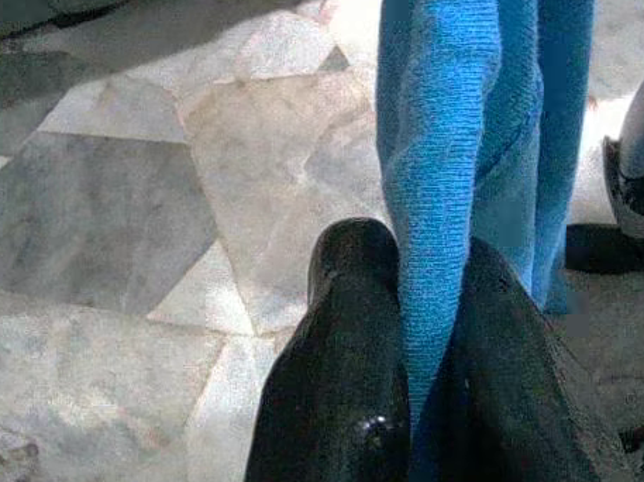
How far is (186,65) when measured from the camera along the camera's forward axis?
1024mm

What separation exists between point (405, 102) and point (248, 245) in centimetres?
83.6

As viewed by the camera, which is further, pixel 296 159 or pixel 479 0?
pixel 296 159

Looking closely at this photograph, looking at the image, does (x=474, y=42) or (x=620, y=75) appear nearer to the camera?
(x=474, y=42)

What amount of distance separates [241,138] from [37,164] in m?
0.379

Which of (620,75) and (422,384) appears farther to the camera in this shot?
(620,75)

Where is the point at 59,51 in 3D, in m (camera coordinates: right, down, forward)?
(-0.492, -0.358, 1.104)

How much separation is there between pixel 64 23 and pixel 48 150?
25.4 cm

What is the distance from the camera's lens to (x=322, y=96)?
3.085 feet

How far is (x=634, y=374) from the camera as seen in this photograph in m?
0.687

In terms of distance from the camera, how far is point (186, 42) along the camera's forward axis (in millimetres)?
1039

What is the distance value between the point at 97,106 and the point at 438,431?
109.4 cm

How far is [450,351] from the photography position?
0.221ft

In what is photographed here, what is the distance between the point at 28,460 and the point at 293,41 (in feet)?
2.542

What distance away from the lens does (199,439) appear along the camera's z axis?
2.717ft

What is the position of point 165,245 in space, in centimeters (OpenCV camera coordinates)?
(-24.8, 0.7, 93.5)

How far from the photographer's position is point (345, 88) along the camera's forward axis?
0.933 meters

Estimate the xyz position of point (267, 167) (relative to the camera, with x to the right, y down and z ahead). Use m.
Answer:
(-0.088, -0.120, 0.930)

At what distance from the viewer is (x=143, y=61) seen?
105.1 centimetres

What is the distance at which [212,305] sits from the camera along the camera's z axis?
0.885 meters

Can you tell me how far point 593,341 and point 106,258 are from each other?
0.745 meters
